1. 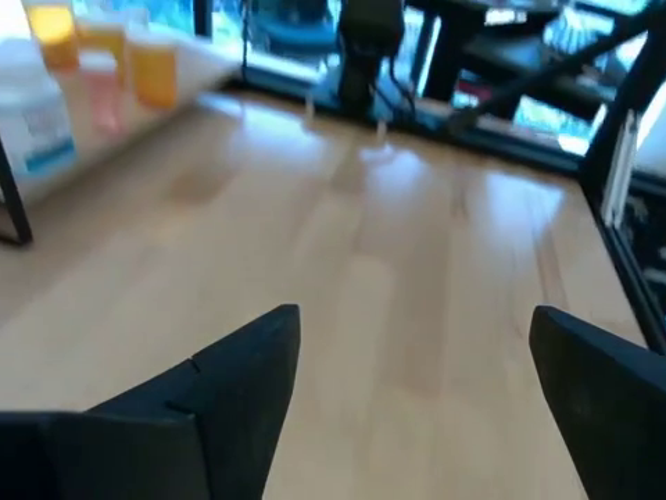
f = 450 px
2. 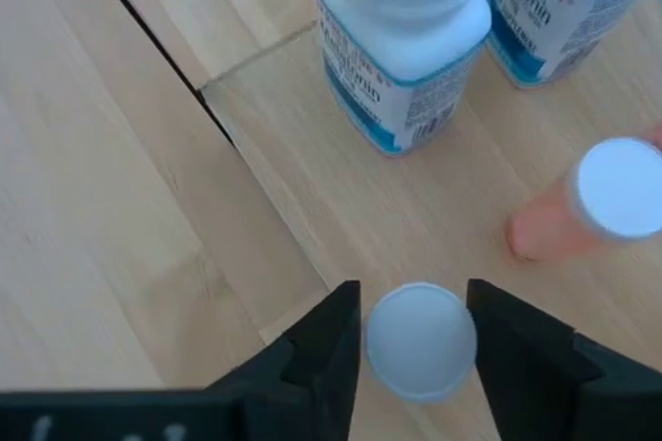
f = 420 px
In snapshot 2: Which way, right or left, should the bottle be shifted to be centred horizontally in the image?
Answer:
Left.
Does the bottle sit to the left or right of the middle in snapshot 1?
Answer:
Left.
